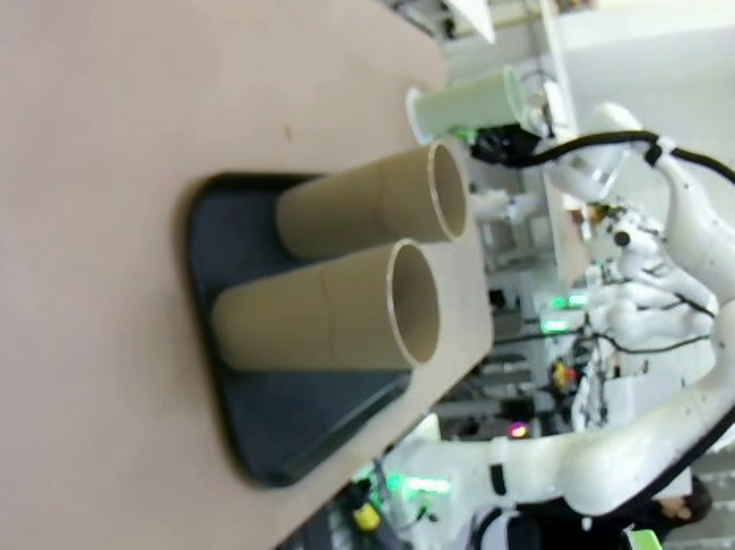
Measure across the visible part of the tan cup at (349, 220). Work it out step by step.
Physical size: about 17.4 cm
Edge pixels: (283, 241), (467, 184)
Size in the image = sqrt((467 - 283)^2 + (241 - 184)^2) = 193 px
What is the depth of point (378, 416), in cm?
64.8
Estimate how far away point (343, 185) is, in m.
0.465
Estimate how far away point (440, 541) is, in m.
1.008
